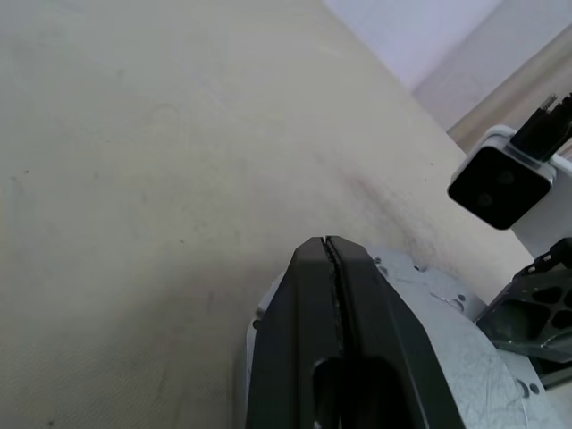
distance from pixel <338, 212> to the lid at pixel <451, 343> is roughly 13.0 cm
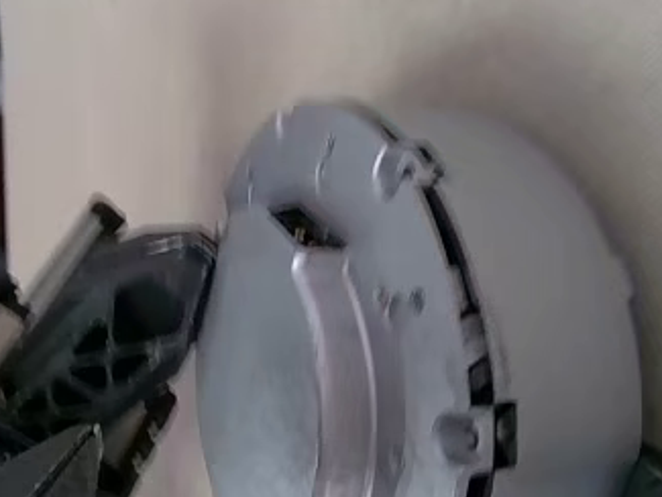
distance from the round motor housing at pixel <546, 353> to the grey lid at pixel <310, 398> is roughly 2.9 cm
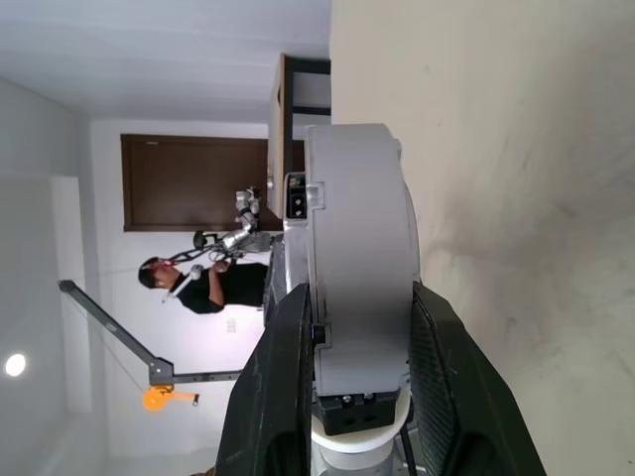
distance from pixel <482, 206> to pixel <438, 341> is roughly 19.6 cm
